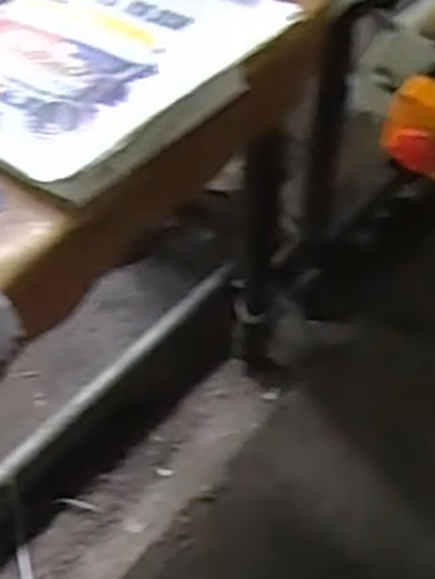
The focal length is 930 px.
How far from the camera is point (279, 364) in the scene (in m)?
1.681

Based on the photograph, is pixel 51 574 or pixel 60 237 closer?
pixel 60 237

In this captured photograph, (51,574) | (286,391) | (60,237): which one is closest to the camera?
(60,237)

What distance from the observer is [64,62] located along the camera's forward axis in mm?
1048

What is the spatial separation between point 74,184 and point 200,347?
0.830 meters

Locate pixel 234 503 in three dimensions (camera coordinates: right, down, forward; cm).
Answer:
(2.5, 32.9, 142.4)

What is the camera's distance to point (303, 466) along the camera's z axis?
1491 millimetres

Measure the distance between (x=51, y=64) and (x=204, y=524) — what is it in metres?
0.734

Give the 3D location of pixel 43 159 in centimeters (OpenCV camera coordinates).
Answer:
(-17.8, -13.3, 93.4)

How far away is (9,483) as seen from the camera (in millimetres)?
1458

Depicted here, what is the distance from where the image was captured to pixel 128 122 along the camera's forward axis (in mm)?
959

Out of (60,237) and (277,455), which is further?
(277,455)

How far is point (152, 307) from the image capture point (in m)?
1.803

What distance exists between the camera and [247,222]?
6.319ft

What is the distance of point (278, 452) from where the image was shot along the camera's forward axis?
1.487 m

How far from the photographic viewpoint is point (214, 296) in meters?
1.703

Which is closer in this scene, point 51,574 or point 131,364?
point 51,574

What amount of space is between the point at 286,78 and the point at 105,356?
0.799m

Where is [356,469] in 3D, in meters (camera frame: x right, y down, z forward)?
(0.230, 0.300, 1.559)

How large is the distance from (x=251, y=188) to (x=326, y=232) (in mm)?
298

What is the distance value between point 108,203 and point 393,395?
871mm

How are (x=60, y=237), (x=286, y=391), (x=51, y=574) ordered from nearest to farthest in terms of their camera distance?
(x=60, y=237)
(x=51, y=574)
(x=286, y=391)

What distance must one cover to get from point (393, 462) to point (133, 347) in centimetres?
49.2
